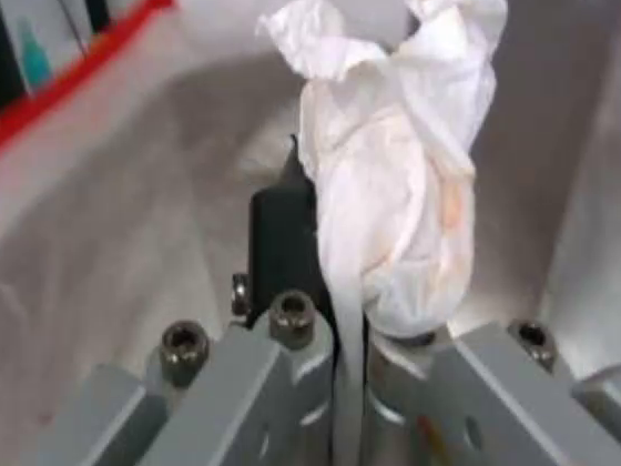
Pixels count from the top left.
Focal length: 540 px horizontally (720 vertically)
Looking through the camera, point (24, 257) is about 165 millimetres away.
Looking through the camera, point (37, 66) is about 912 millimetres away.
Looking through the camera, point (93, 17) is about 1295 millimetres away.
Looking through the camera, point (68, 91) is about 165 millimetres away.
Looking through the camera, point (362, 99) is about 117 millimetres away.
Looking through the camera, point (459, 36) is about 116 millimetres away.
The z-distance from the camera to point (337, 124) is 116 millimetres.
